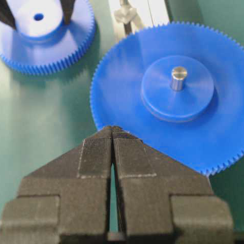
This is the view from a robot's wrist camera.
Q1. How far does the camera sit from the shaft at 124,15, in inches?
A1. ~13.5 in.

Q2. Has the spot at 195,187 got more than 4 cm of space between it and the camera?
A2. Yes.

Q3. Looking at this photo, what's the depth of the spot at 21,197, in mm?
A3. ~82 mm.

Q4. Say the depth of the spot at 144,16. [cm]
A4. ~34.7 cm.

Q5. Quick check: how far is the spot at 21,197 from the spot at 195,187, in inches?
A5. ~1.8 in.

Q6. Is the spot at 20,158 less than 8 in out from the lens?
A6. No.

